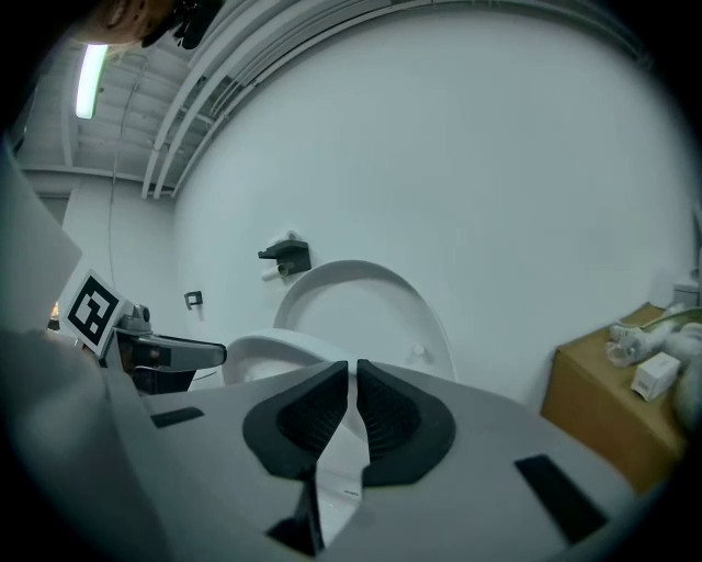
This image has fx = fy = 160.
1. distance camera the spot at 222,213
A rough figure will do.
The image puts the spot at 222,213 at a depth of 0.84 metres.
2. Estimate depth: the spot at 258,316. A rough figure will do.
The spot at 258,316 has a depth from the camera of 0.71 metres.
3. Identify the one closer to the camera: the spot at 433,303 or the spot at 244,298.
Out of the spot at 433,303 and the spot at 244,298, closest to the camera is the spot at 433,303.
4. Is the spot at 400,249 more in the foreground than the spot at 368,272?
no
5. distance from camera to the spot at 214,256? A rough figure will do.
From the lens, the spot at 214,256 is about 0.89 metres away.
